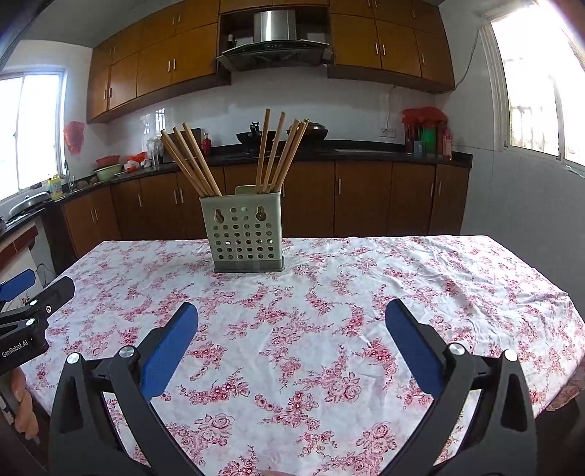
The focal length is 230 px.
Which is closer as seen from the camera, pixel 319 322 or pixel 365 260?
pixel 319 322

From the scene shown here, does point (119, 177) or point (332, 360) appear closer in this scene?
point (332, 360)

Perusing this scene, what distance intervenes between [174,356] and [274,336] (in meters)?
0.19

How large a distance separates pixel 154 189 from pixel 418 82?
7.836 feet

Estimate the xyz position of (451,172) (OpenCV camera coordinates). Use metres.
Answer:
(1.236, -0.506, 1.382)

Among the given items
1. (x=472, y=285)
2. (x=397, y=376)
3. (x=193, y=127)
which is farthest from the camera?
(x=193, y=127)

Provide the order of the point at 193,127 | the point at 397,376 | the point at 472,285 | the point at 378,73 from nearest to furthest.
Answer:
the point at 397,376, the point at 472,285, the point at 378,73, the point at 193,127

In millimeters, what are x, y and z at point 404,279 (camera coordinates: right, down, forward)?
(198, 73, 359)

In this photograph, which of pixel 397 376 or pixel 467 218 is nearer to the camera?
pixel 397 376

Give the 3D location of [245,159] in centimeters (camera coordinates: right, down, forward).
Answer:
(-30.9, -52.3, 141.7)

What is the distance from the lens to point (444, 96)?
1.46 meters

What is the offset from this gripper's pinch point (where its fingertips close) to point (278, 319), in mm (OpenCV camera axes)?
(-19, 71, 157)

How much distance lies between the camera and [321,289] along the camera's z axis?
345 mm

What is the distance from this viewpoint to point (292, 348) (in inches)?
9.43

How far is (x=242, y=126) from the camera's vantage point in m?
1.84

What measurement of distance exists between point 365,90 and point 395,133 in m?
0.50

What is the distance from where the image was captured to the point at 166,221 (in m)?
1.59

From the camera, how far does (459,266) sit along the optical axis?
1.228 feet

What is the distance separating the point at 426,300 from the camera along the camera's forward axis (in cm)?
29.4

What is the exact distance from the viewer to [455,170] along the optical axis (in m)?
1.37

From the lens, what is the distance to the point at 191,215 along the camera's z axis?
1.57 m

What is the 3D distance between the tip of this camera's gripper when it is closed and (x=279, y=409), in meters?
0.13

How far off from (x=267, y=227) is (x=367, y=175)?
1.28 meters

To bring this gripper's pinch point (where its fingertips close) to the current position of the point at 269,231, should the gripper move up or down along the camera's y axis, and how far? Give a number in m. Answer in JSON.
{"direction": "up", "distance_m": 0.046}

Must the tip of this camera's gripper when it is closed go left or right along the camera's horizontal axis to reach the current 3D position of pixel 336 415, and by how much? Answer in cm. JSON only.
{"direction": "right", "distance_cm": 4.0}

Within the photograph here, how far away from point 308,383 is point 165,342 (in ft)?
0.57

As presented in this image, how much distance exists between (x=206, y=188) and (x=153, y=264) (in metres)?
0.23
